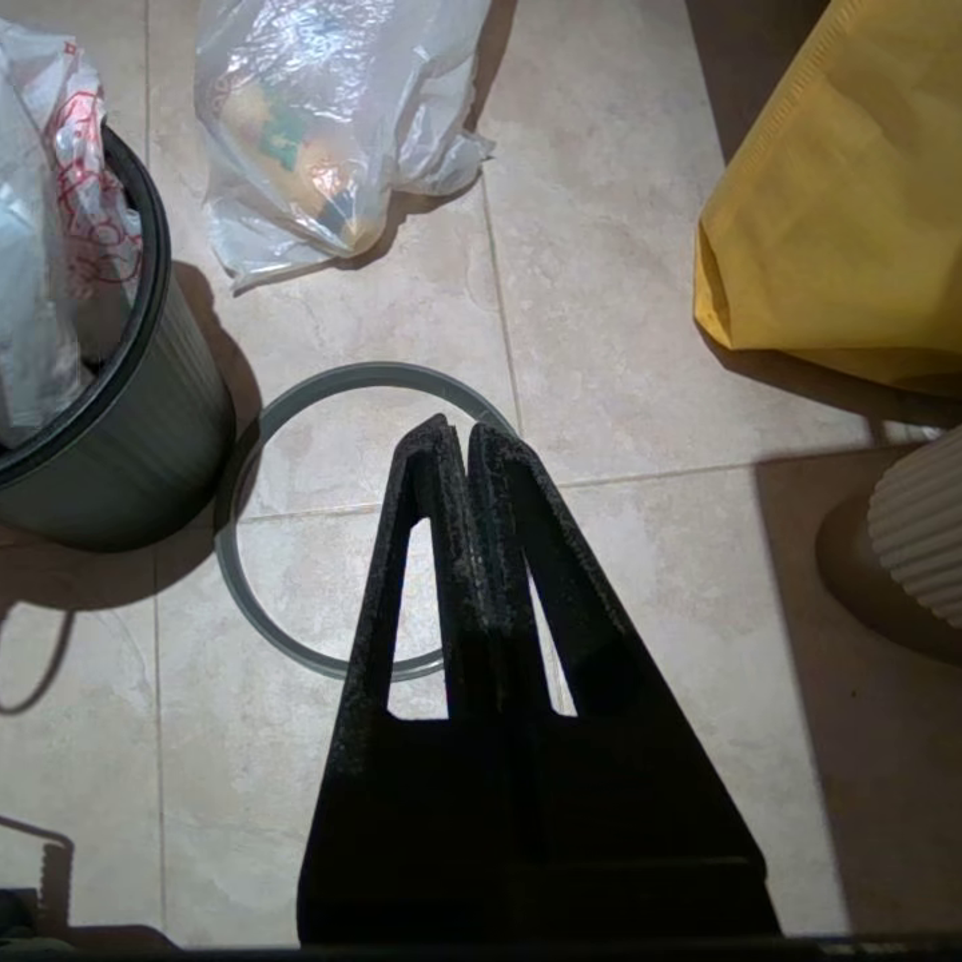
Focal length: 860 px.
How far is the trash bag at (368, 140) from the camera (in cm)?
71.6
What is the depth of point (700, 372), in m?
0.69
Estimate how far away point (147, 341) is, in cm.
46.1
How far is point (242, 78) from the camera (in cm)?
71.2
